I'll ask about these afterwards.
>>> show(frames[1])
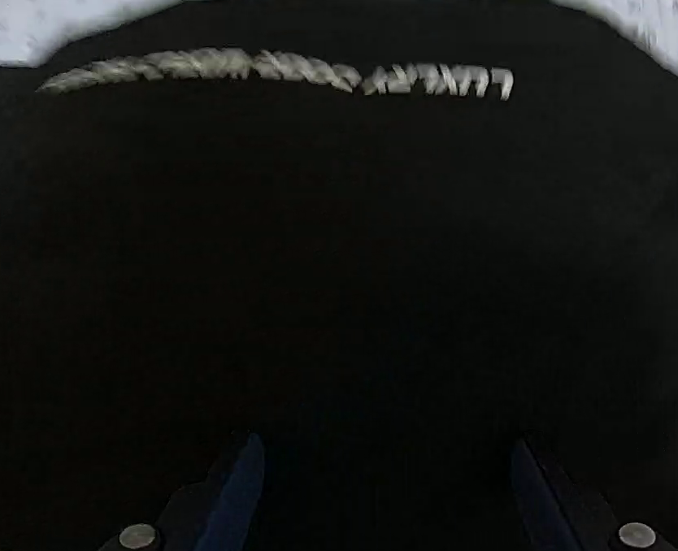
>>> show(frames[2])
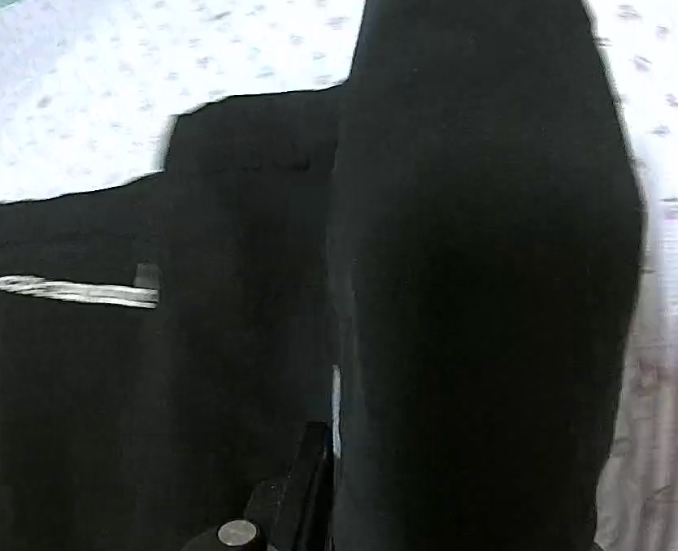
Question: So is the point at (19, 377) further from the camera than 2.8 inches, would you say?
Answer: yes

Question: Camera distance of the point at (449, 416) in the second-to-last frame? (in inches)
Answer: 4.6 inches

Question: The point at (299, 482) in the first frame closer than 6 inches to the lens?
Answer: yes

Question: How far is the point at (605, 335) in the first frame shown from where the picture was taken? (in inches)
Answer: 4.8 inches

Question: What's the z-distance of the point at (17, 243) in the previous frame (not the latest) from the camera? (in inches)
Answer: 5.6 inches

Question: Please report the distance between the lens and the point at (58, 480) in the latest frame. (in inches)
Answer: 6.1 inches

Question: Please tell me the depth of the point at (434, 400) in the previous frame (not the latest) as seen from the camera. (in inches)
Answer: 4.7 inches

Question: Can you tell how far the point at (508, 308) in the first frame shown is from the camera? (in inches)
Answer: 5.0 inches

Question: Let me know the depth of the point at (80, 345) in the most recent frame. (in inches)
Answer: 7.0 inches

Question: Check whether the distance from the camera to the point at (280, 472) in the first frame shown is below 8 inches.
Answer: yes

